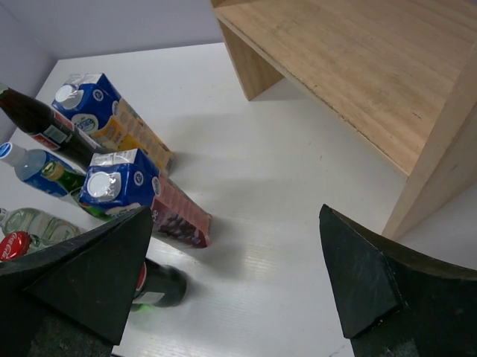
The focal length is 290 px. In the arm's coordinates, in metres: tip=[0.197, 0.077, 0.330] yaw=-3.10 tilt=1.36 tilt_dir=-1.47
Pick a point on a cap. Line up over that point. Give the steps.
Cap: pixel (12, 154)
Where the gripper would land: (305, 287)
Gap right in the image ≈ -0.395 m
Gap up in the image ≈ 0.176 m
Image right, in the arm's axes = (cos(yaw), sin(yaw)) = (cos(-3.10), sin(-3.10)) = (-0.999, -0.042)
Image up, in the arm's axes = (-sin(yaw), cos(yaw)) = (0.042, -0.999)
Move = gap right · image right + gap up · image up = -0.395 · (-0.999, -0.042) + 0.176 · (0.042, -0.999) = (0.402, -0.159) m
New position = tip + move = (0.197, 0.077) + (0.402, -0.159) = (0.599, -0.082) m
Length of the move = √(0.402² + (-0.159)²) = 0.432 m
Lined up before the move (within 0.02 m)? 0.432 ≥ 0.02, so no
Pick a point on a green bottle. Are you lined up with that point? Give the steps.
Green bottle: pixel (54, 171)
Where the gripper would land: (305, 287)
Gap right in the image ≈ -0.326 m
Gap up in the image ≈ 0.147 m
Image right, in the arm's axes = (cos(yaw), sin(yaw)) = (cos(-3.10), sin(-3.10)) = (-0.999, -0.042)
Image up, in the arm's axes = (-sin(yaw), cos(yaw)) = (0.042, -0.999)
Move = gap right · image right + gap up · image up = -0.326 · (-0.999, -0.042) + 0.147 · (0.042, -0.999) = (0.332, -0.133) m
New position = tip + move = (0.197, 0.077) + (0.332, -0.133) = (0.529, -0.056) m
Length of the move = √(0.332² + (-0.133)²) = 0.358 m
Lined up (within 0.02 m)? 0.358 ≥ 0.02, so no
